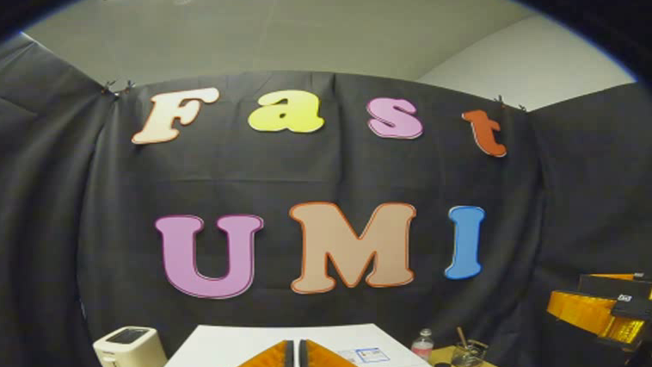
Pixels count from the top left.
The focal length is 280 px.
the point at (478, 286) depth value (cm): 64
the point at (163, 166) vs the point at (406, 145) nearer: point at (163, 166)
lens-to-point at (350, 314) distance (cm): 61
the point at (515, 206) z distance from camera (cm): 71
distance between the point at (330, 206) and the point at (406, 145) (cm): 29
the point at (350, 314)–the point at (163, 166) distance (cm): 66
